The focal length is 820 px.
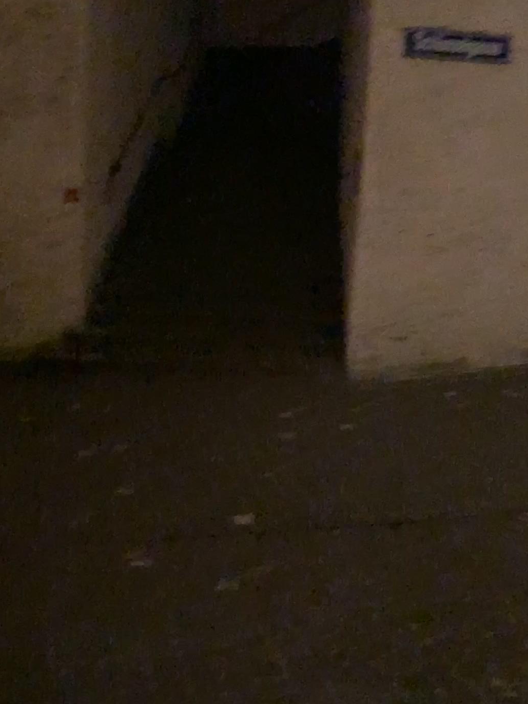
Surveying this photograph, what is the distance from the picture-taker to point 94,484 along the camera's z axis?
181 inches

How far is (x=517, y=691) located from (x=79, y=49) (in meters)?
2.32

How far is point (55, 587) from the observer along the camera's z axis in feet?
10.9

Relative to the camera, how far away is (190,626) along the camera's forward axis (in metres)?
2.99

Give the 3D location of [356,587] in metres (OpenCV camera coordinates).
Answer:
(0.37, 0.96, 3.34)

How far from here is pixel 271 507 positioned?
14.2ft

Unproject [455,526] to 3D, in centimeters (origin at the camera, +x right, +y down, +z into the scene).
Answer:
(93, 85, 401)

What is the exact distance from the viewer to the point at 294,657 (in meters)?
2.77

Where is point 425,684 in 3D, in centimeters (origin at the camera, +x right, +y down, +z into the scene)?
(51, 106, 261)

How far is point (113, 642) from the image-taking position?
2.86 meters

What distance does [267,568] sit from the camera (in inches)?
139

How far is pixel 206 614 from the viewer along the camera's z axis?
3.08 metres

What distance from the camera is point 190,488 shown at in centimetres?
459
